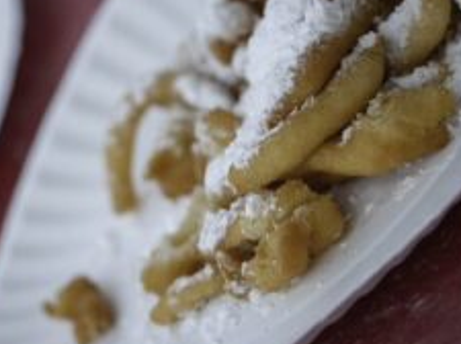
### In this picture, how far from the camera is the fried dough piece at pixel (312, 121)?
43.9 centimetres

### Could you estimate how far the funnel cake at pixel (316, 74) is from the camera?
44.5 centimetres

